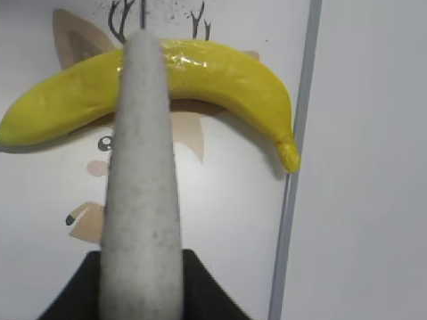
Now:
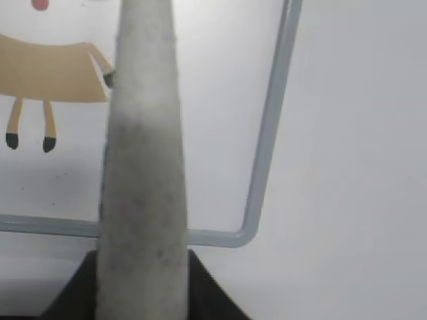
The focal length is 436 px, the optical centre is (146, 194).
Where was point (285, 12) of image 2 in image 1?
[287, 201]
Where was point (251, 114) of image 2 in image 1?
[268, 267]
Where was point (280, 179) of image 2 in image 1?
[292, 317]
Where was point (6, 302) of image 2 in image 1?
out of view
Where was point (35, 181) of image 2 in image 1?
hidden
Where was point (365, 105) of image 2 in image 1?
[349, 265]
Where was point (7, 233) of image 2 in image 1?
out of view
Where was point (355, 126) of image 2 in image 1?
[343, 280]
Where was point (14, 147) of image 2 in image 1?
hidden
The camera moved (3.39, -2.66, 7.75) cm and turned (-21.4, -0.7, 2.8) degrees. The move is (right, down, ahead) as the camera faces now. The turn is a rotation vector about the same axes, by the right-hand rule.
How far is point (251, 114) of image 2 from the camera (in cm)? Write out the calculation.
In image 1: (268, 267)
Lens distortion: small
With the camera's turn undone = (268, 267) rotated by (21.4, 0.7, -2.8) degrees = (275, 96)
Disparity in x = 275 - 251 = 24 px
Pixels from centre = 275 - 146 = 129 px
Depth = (focal length * move right - pixels from centre * move ahead) / disparity = (436 * 3.39 - 129 * 7.75) / 24 = (1478.04 - 999.75) / 24 = 478.29 / 24 = 19.9 cm
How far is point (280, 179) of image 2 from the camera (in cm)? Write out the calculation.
In image 1: (292, 317)
Lens distortion: small
With the camera's turn undone = (292, 317) rotated by (21.4, 0.7, -2.8) degrees = (295, 144)
Disparity in y = 144 - 179 = -35 px
Pixels from centre = 144 - 194 = -50 px
Depth = (focal length * move down - pixels from centre * move ahead) / disparity = (436 * (-2.66) - (-50) * 7.75) / (-35) = (-1159.76 - (-387.5)) / (-35) = -772.26 / (-35) = 22.1 cm
